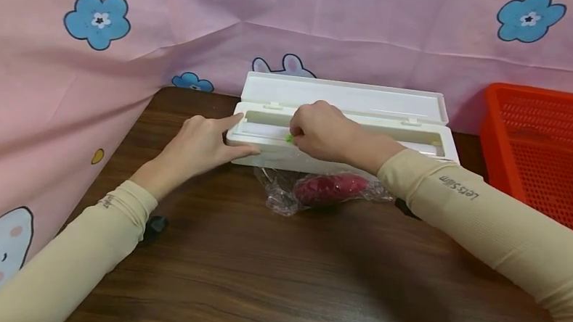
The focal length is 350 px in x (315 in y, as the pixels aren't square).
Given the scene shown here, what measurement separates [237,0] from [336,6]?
150 mm

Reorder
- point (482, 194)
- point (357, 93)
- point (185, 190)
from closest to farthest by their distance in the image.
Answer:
point (482, 194), point (185, 190), point (357, 93)

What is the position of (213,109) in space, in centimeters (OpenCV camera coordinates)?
(-13.9, -10.9, 65.7)

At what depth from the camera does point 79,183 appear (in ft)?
1.667

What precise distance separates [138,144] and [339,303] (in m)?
0.421

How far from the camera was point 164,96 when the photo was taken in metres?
0.676

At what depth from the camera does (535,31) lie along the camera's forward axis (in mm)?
502

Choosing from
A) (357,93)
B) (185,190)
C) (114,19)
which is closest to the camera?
(114,19)

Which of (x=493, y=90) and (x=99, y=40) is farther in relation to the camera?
(x=493, y=90)

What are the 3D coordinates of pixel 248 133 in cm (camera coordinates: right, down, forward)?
(-5.8, -4.6, 52.6)

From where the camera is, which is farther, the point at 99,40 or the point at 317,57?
the point at 317,57

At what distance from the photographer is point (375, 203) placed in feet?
1.776

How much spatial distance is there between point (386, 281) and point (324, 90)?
0.337 metres

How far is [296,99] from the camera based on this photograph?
0.571 m

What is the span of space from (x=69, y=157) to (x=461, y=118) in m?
0.646

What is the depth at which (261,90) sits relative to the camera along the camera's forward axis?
0.571 meters

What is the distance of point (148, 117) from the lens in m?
0.623

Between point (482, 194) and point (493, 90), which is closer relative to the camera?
point (482, 194)

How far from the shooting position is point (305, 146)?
0.431m

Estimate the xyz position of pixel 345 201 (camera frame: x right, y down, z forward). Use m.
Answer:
(0.088, 0.069, 0.534)

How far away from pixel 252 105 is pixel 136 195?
24.4cm

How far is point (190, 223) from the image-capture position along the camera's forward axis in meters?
0.493

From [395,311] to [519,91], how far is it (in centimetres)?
45.3
